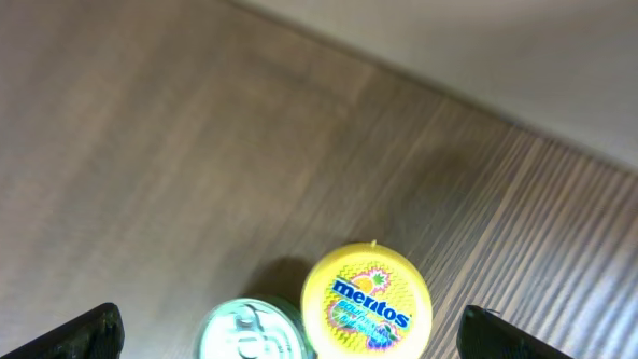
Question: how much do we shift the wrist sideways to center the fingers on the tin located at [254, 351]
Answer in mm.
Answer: left by 23 mm

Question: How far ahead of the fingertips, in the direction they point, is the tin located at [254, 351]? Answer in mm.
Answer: 87 mm

